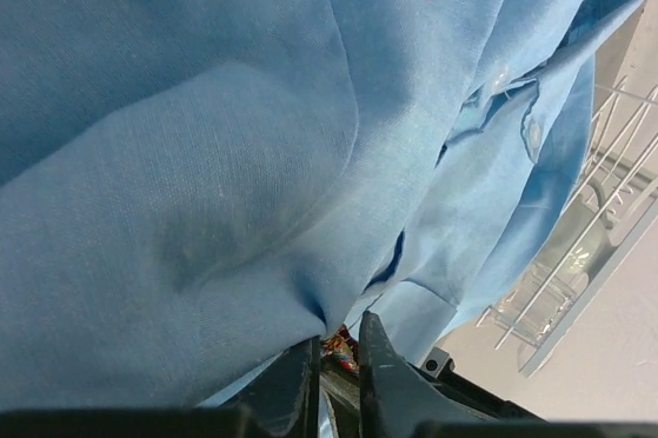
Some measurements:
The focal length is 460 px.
gripper to the cloth at (204,176): go left or go right? Answer in JSON.
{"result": "left"}

What's the depth of the cloth at (204,176) in this frame? In m, please. Answer in JSON.
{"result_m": 0.082}

